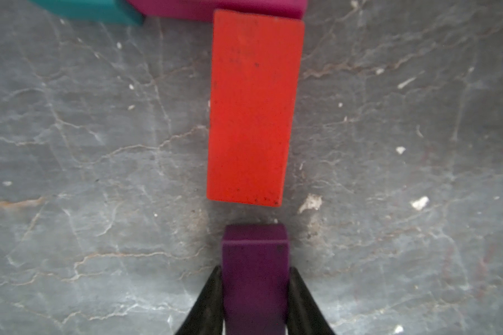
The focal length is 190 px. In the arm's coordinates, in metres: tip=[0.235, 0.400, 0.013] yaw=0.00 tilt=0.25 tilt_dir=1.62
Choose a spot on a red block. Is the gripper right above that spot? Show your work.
Red block: at (252, 107)
Spot straight below the gripper: (261, 275)
Error right in the image ~ -0.003 m
Error up in the image ~ 0.075 m
Image right, in the arm's axes = (cos(yaw), sin(yaw)) = (cos(0.00), sin(0.00)) = (1.000, 0.000)
Image up, in the arm's axes = (-sin(yaw), cos(yaw)) = (0.000, 1.000)
Move = error right * image right + error up * image up = -0.003 * (1.000, 0.000) + 0.075 * (0.000, 1.000) = (-0.003, 0.075) m
Target = tip + move = (0.235, 0.400) + (-0.003, 0.075) = (0.232, 0.475) m
Distance to move = sqrt((-0.003)**2 + 0.075**2) = 0.075 m
Lined up (within 0.02 m)? 0.075 >= 0.02, so no
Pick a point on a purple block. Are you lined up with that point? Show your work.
Purple block: at (255, 275)
Spot straight below the gripper: (261, 275)
Error right in the image ~ -0.002 m
Error up in the image ~ 0.012 m
Image right, in the arm's axes = (cos(yaw), sin(yaw)) = (cos(0.00), sin(0.00)) = (1.000, 0.000)
Image up, in the arm's axes = (-sin(yaw), cos(yaw)) = (0.000, 1.000)
Move = error right * image right + error up * image up = -0.002 * (1.000, 0.000) + 0.012 * (0.000, 1.000) = (-0.002, 0.012) m
Target = tip + move = (0.235, 0.400) + (-0.002, 0.012) = (0.233, 0.412) m
Distance to move = sqrt((-0.002)**2 + 0.012**2) = 0.012 m
Lined up (within 0.02 m)? 0.012 < 0.02, so yes
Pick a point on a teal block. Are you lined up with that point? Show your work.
Teal block: at (87, 11)
Spot straight below the gripper: (261, 275)
Error right in the image ~ -0.061 m
Error up in the image ~ 0.105 m
Image right, in the arm's axes = (cos(yaw), sin(yaw)) = (cos(0.00), sin(0.00)) = (1.000, 0.000)
Image up, in the arm's axes = (-sin(yaw), cos(yaw)) = (0.000, 1.000)
Move = error right * image right + error up * image up = -0.061 * (1.000, 0.000) + 0.105 * (0.000, 1.000) = (-0.061, 0.105) m
Target = tip + move = (0.235, 0.400) + (-0.061, 0.105) = (0.174, 0.505) m
Distance to move = sqrt((-0.061)**2 + 0.105**2) = 0.121 m
Lined up (within 0.02 m)? 0.121 >= 0.02, so no
